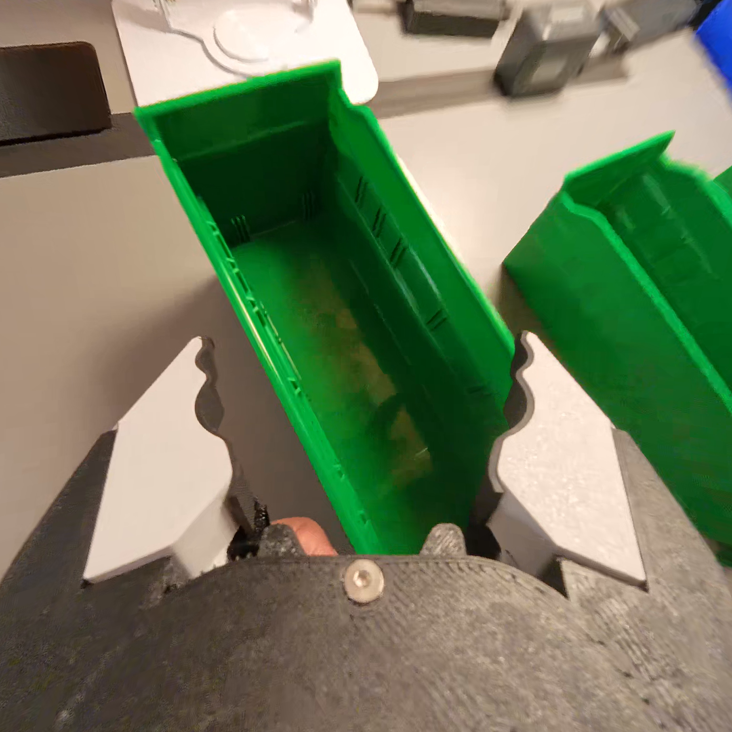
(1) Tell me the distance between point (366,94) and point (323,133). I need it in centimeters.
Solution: 17.4 cm
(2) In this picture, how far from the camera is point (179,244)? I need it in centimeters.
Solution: 26.6 cm
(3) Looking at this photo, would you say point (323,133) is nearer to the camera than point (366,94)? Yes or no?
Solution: Yes
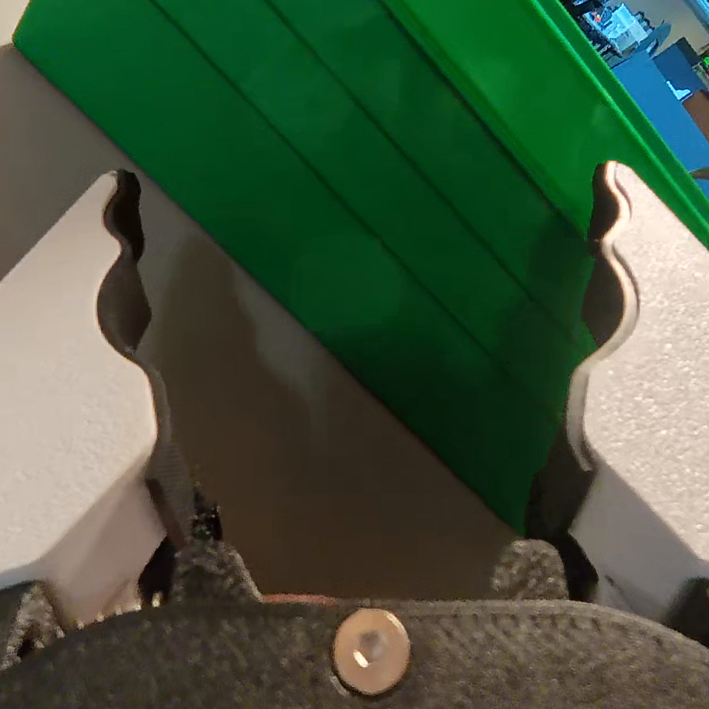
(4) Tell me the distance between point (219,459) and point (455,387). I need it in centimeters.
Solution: 8.6 cm
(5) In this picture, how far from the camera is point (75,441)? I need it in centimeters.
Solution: 7.6 cm
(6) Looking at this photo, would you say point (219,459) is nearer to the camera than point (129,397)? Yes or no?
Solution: No
